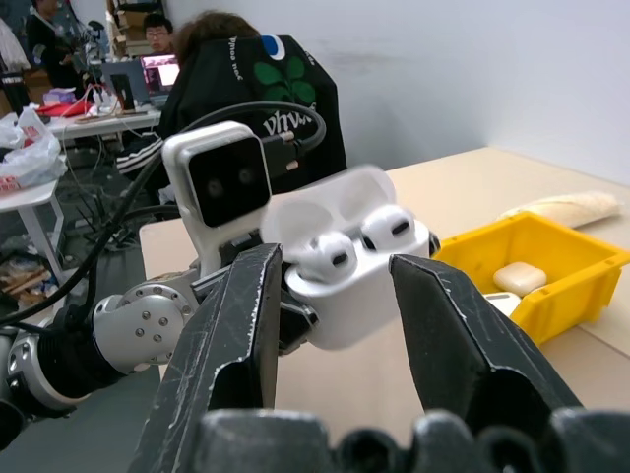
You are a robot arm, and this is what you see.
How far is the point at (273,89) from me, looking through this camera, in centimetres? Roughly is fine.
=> 89
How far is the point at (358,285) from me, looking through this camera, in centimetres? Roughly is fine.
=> 16
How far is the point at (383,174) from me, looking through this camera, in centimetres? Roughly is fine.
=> 18
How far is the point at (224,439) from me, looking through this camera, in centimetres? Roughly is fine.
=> 4
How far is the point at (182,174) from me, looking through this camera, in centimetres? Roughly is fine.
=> 19
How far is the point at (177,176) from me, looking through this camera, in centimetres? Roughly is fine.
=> 19
